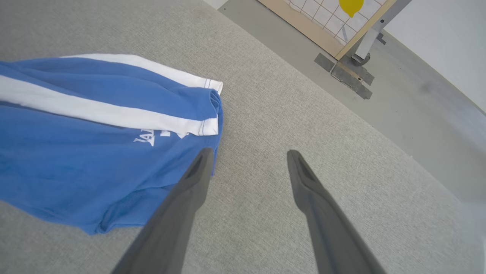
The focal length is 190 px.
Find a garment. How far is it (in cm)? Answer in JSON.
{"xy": [76, 152], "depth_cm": 15.0}
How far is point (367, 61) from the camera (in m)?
0.694
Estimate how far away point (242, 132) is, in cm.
20.9
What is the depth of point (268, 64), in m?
0.250
